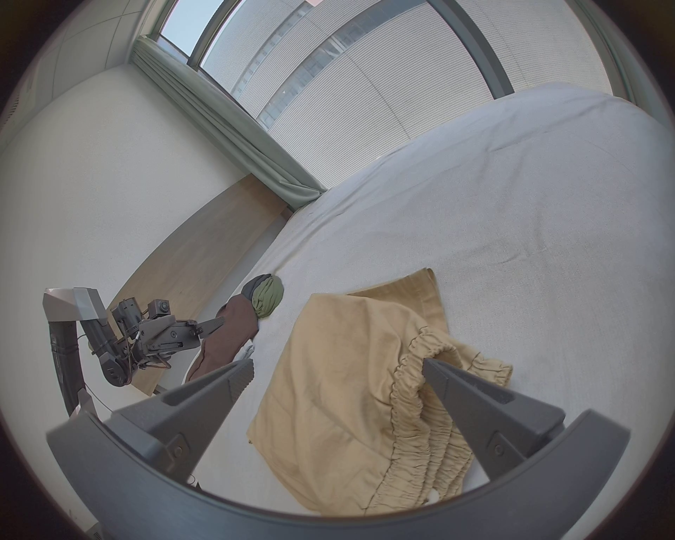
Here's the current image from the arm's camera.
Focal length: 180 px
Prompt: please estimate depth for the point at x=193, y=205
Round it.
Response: Its depth is about 36 inches.

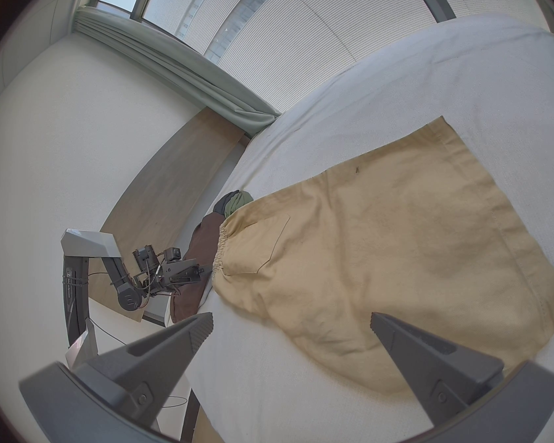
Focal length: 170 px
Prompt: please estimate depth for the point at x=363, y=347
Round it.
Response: Its depth is about 4 inches.

